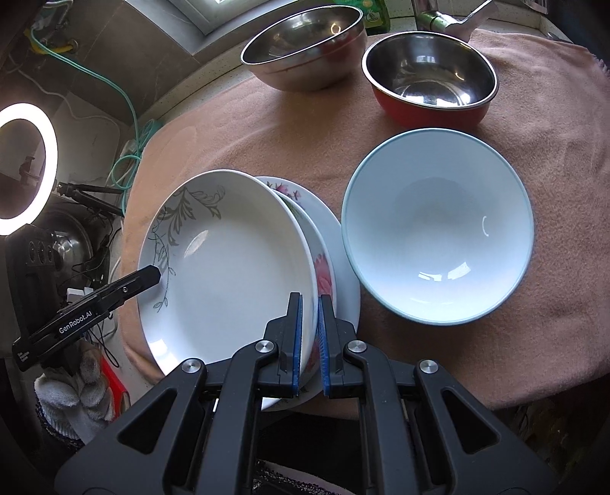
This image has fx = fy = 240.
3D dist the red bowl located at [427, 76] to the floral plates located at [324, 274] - 19.9 cm.
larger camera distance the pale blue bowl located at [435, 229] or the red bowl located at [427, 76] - The red bowl.
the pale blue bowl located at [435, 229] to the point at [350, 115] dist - 13.8 cm.
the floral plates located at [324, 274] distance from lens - 14.8 cm.
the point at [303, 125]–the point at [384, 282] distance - 18.2 cm.
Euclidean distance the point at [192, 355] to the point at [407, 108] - 25.3 cm.
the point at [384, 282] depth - 11.6 cm.
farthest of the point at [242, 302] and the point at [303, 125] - The point at [303, 125].
